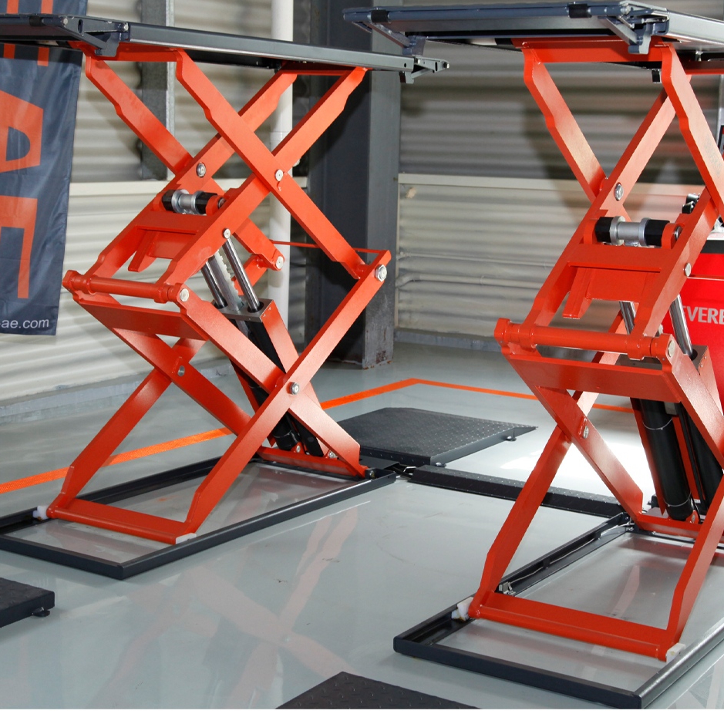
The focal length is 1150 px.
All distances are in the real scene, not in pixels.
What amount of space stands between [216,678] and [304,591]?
70 centimetres

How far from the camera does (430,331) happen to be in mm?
8883

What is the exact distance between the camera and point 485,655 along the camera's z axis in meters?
3.31

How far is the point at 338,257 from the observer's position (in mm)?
4728

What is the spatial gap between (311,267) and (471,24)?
188 inches

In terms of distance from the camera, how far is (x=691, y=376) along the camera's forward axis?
3.43 metres

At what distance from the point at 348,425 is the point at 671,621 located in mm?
2851

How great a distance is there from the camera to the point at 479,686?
319cm

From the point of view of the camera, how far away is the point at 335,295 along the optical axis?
25.2 feet

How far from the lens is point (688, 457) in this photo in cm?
412

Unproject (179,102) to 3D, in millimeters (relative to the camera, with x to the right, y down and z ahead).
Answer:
(-1131, -1602, 7082)

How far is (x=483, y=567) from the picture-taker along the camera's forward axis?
413cm

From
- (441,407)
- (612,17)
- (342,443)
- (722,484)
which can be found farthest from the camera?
(441,407)

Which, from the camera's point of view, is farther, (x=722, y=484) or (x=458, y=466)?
(x=458, y=466)

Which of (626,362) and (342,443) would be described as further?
(342,443)

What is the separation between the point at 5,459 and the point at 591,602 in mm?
2881

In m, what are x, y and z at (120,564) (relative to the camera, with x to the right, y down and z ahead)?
(-0.81, 0.68, 3.94)

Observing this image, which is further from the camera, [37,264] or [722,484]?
[37,264]

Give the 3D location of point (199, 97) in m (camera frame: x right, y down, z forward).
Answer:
(-0.56, -0.92, 3.97)

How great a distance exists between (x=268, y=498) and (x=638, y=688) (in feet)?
6.89

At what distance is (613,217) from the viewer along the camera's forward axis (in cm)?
347

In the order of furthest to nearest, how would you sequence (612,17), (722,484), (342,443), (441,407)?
(441,407) > (342,443) > (722,484) > (612,17)

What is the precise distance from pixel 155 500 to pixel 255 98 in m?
1.70
